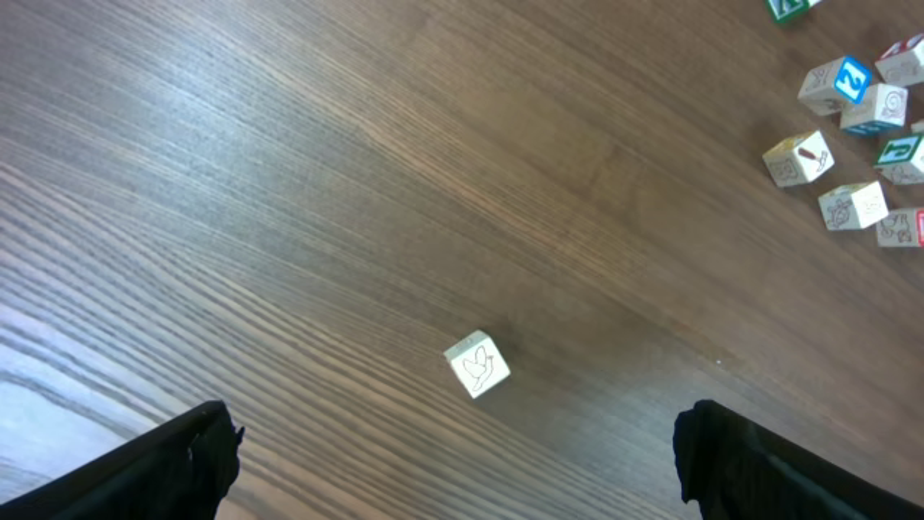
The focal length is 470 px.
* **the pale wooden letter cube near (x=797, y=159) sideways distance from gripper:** 26 centimeters to the right
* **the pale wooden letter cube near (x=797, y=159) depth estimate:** 36 centimeters
